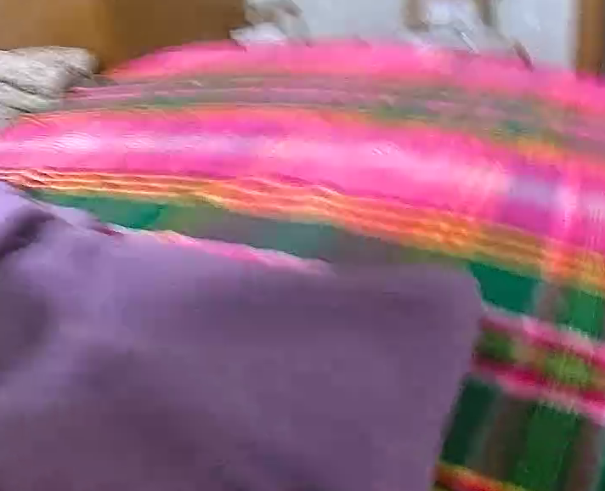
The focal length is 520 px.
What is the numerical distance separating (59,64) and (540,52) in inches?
45.39

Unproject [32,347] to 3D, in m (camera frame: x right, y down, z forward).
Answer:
(-0.104, 0.034, 0.179)

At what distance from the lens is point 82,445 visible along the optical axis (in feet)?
0.476

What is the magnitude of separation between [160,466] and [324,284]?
0.261ft

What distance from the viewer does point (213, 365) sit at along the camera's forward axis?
159 millimetres

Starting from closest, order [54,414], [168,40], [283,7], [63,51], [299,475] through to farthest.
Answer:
[299,475], [54,414], [63,51], [168,40], [283,7]

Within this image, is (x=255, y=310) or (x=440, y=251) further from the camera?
(x=440, y=251)

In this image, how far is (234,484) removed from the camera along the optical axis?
12.9cm

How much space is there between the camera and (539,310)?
0.214 m

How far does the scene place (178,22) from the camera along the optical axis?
1.306 meters

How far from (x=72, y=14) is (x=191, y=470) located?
1.313 m

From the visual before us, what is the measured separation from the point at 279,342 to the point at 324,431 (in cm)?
3.4

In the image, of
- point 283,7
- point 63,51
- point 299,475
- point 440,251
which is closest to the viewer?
point 299,475

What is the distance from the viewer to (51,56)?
109.9cm

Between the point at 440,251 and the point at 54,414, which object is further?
the point at 440,251

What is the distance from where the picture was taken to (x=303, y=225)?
0.959ft

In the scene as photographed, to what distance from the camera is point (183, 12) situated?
131.3 cm

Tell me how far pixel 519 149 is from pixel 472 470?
28.4cm

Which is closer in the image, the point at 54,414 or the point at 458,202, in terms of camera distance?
the point at 54,414

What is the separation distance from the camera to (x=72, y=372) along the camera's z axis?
16.6 centimetres

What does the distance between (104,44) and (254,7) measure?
58.2 cm

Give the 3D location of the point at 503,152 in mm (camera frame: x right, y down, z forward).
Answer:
(146, -75, 364)

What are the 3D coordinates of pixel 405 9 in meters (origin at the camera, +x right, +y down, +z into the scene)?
(0.275, -0.668, 1.323)
